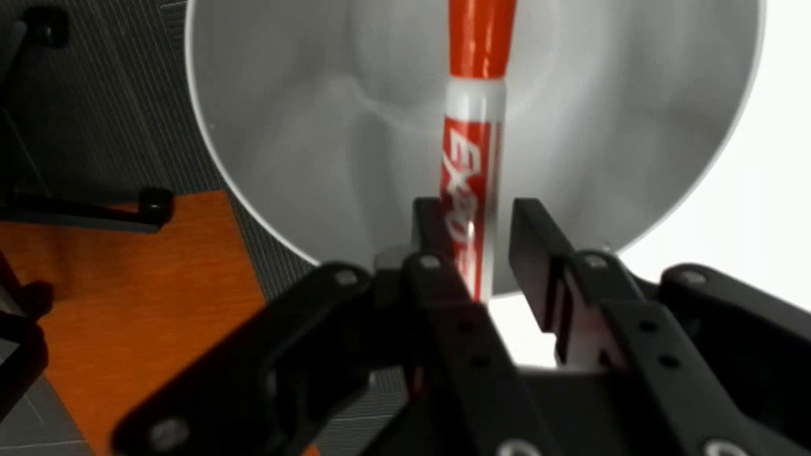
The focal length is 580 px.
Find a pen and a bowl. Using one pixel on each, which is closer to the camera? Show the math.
Pen: at (479, 49), depth ≈ 15.4 cm
Bowl: at (287, 92), depth ≈ 22.9 cm
Depths: 15.4 < 22.9
Closer to the camera: pen
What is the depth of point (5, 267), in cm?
118.4
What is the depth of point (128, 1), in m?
0.96
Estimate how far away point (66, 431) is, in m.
1.46
